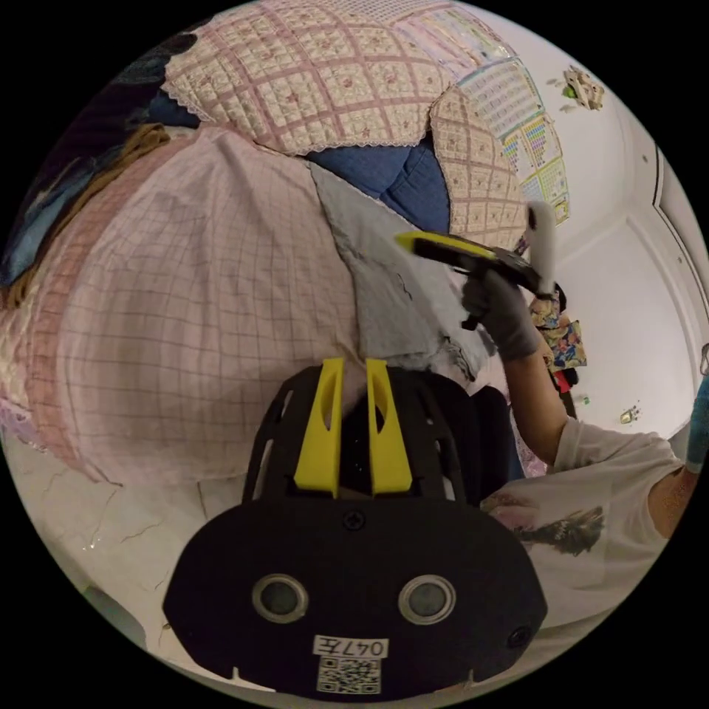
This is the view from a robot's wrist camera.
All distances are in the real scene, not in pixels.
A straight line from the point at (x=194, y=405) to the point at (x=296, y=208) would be 16.8 inches long.
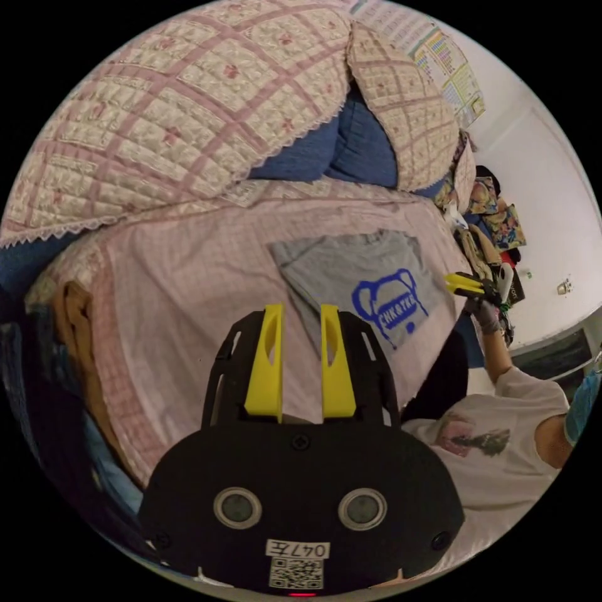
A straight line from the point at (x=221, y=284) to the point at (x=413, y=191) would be 49.6 inches long.
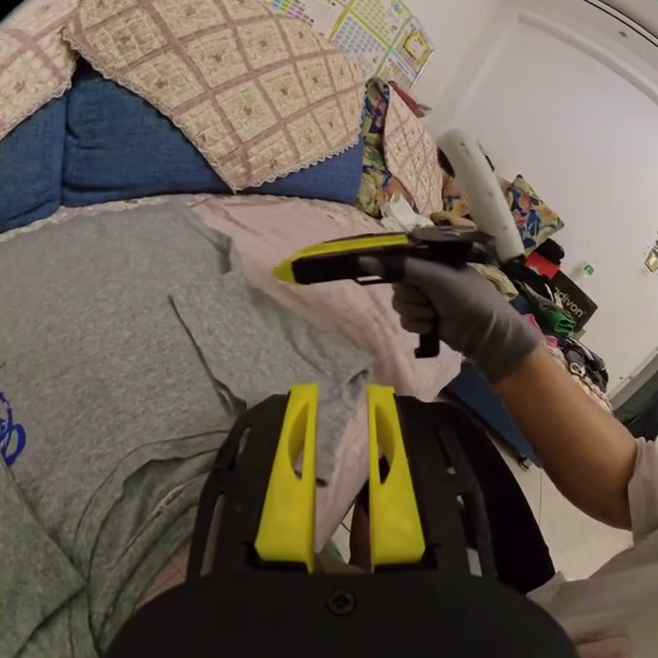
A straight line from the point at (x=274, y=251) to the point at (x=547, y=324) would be 57.4 inches long.
